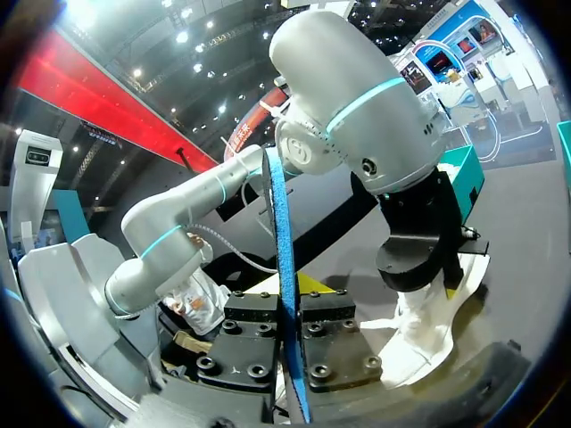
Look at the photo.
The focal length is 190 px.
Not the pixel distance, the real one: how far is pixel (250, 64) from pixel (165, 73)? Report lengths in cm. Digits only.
252.5
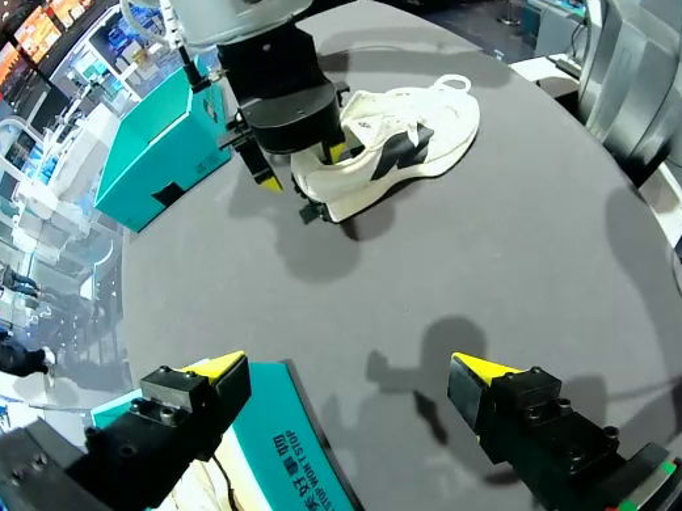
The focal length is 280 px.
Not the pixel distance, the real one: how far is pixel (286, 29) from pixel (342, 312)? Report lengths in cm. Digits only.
29.5
